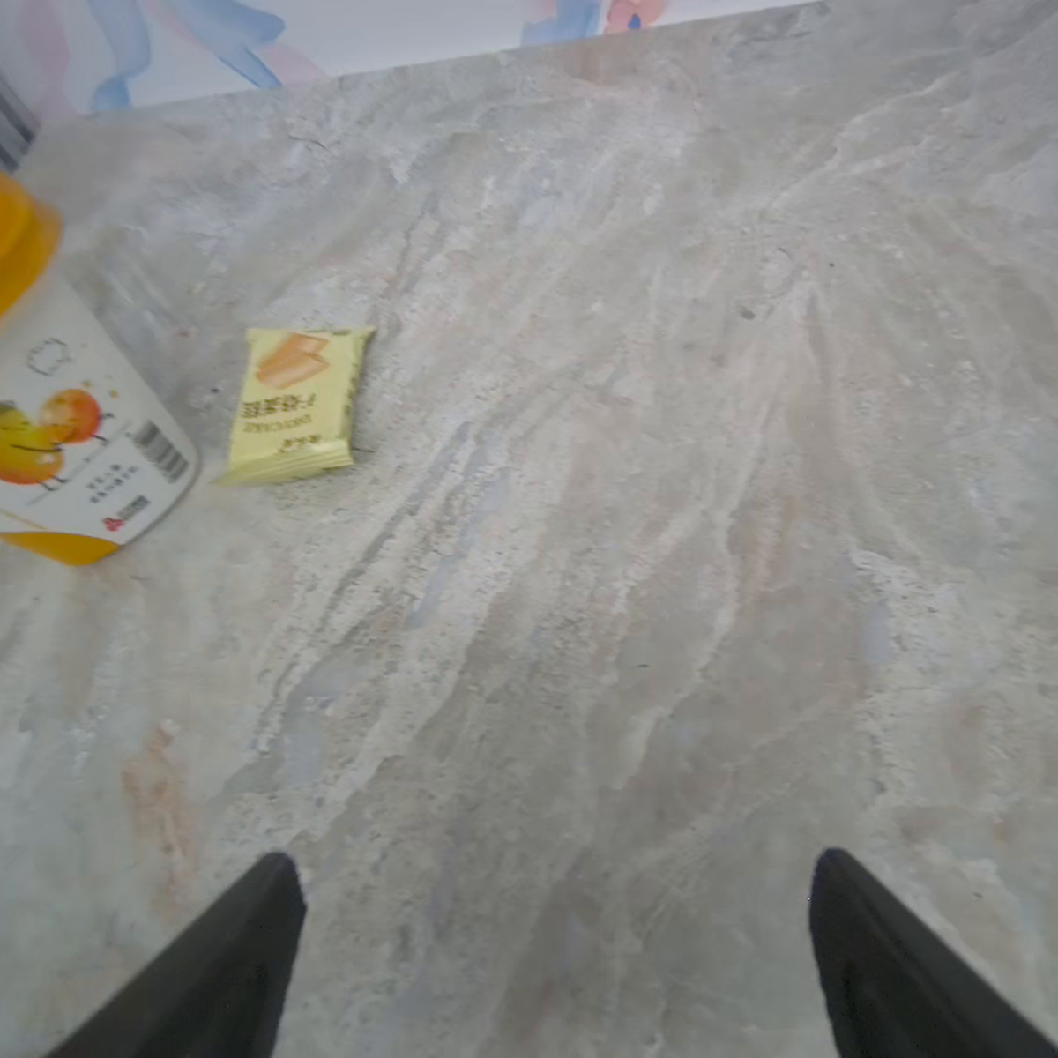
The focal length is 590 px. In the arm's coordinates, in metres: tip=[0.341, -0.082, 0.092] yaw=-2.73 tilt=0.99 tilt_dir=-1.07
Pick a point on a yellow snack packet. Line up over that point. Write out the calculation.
Yellow snack packet: at (291, 438)
Where the gripper would land: (587, 892)
Gap right in the image ≈ -0.104 m
Gap up in the image ≈ 0.141 m
Image right, in the arm's axes = (cos(yaw), sin(yaw)) = (cos(-2.73), sin(-2.73)) = (-0.916, -0.400)
Image up, in the arm's axes = (-sin(yaw), cos(yaw)) = (0.400, -0.916)
Move = gap right × image right + gap up × image up = -0.104 × (-0.916, -0.400) + 0.141 × (0.400, -0.916) = (0.152, -0.088) m
New position = tip + move = (0.341, -0.082) + (0.152, -0.088) = (0.493, -0.170) m
Distance to move = √(0.152² + (-0.088)²) = 0.176 m
Lined up to begin with (within 0.02 m)? 0.176 ≥ 0.02, so no
